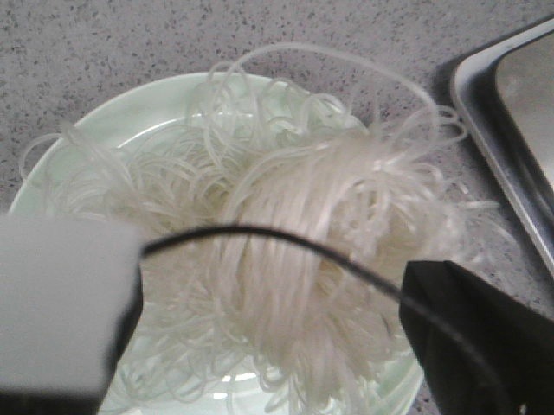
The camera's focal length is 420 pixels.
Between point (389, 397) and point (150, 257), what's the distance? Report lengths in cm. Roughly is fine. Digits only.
13
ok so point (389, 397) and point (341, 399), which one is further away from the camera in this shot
point (389, 397)
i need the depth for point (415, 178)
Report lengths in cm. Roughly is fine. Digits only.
14
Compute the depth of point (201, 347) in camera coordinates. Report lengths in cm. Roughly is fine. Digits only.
17
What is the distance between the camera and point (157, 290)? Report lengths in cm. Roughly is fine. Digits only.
15
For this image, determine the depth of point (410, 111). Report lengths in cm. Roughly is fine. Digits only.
24
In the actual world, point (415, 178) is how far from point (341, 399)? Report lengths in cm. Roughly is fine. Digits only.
8
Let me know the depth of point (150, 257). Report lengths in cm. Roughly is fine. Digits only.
14
